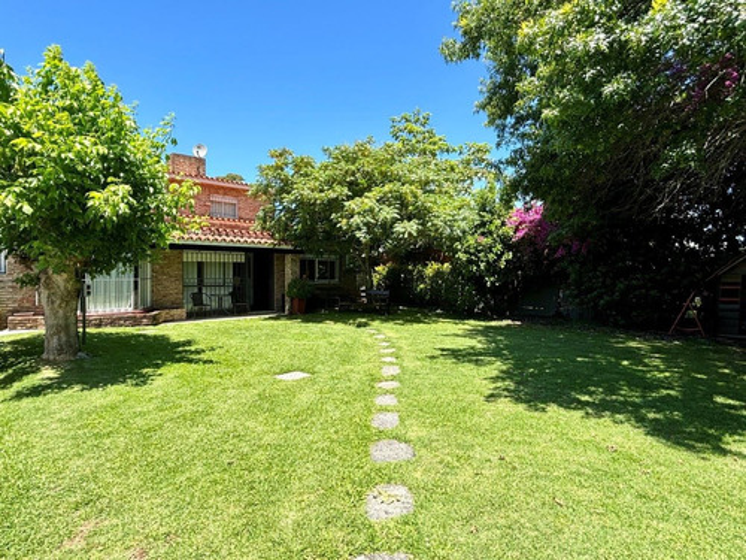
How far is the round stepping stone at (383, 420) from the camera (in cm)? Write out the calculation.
Endpoints: (371, 420), (399, 420)
Actual span ≈ 29.0 cm
Span in pixels = 399 - 371 = 28 px
Focal length ≈ 390 px
Depth = focal length * actual span / span in pixels = 390 * 29.0 / 28 = 403.9 cm
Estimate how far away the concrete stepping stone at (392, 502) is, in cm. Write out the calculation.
Endpoints: (365, 502), (414, 502)
Actual span ≈ 33.0 cm
Span in pixels = 414 - 365 = 49 px
Depth = focal length * actual span / span in pixels = 390 * 33.0 / 49 = 262.7 cm
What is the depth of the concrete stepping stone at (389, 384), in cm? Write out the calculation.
Endpoints: (376, 384), (399, 384)
Actual span ≈ 31.1 cm
Span in pixels = 399 - 376 = 23 px
Depth = focal length * actual span / span in pixels = 390 * 31.1 / 23 = 527.3 cm
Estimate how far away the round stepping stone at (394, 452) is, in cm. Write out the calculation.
Endpoints: (369, 451), (413, 451)
Actual span ≈ 38.1 cm
Span in pixels = 413 - 369 = 44 px
Depth = focal length * actual span / span in pixels = 390 * 38.1 / 44 = 337.7 cm
